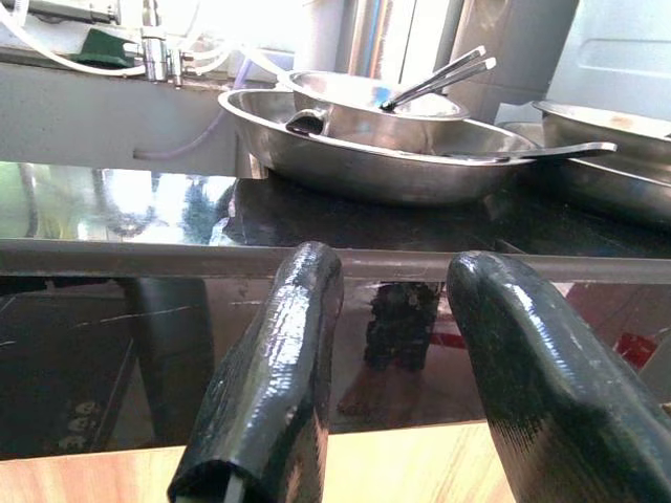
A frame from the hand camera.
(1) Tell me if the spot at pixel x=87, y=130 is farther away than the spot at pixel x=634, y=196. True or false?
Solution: true
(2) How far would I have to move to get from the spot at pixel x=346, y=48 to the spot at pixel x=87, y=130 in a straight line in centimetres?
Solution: approx 35.5 centimetres
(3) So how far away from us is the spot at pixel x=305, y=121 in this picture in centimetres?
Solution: Approximately 21.8 centimetres.
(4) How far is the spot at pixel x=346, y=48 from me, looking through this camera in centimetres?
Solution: The depth is 42.2 centimetres.
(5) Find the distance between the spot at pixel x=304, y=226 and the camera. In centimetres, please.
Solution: Somewhere near 17.5 centimetres.
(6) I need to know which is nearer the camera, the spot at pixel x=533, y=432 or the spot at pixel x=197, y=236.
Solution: It looks like the spot at pixel x=533, y=432 is nearer.
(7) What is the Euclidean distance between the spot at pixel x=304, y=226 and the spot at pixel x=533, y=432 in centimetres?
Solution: Approximately 12.5 centimetres.
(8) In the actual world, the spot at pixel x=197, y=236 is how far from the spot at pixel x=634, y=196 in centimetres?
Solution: roughly 23.2 centimetres
